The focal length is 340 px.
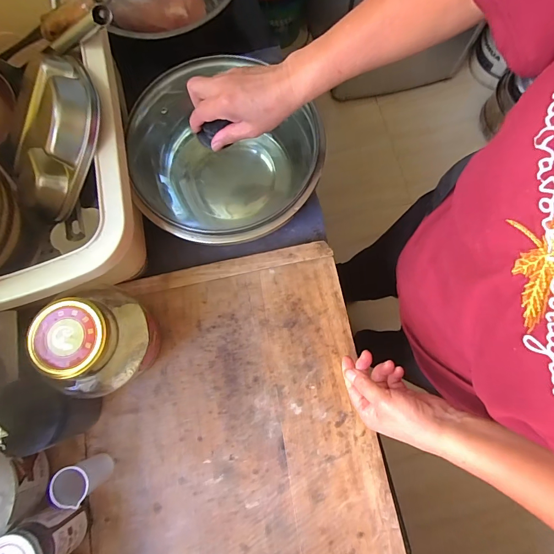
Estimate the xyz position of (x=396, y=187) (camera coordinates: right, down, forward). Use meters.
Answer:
(0.508, -0.381, 1.467)

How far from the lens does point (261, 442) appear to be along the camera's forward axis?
46.1 cm

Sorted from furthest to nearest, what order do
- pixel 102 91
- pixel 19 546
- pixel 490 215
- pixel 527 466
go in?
pixel 102 91 → pixel 19 546 → pixel 527 466 → pixel 490 215

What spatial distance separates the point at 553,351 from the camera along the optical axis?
0.18 meters

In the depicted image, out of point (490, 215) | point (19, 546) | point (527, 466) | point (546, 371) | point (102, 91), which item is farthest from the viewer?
point (102, 91)

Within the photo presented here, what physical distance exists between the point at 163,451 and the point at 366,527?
28.0 cm

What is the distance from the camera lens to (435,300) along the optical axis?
36.9 cm

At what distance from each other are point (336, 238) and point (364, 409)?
3.420ft

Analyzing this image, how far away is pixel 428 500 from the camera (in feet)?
3.28

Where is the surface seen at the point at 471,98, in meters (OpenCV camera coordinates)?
(0.816, -0.746, 1.444)

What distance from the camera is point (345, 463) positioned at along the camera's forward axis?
17.92 inches

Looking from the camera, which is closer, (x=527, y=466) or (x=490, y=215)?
(x=490, y=215)

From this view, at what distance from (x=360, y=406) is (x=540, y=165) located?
0.951 feet

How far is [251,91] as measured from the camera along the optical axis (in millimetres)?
368

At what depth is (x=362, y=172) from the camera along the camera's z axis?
145.2 centimetres

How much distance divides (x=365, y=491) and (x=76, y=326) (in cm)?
40.6

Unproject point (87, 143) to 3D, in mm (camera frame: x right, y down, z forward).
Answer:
(-222, -156, 402)

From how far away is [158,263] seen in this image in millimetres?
537

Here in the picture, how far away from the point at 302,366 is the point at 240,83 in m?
0.36

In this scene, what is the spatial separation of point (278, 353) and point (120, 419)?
23.4 centimetres

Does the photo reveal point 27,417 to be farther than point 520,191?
Yes

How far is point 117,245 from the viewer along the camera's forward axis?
15.04 inches
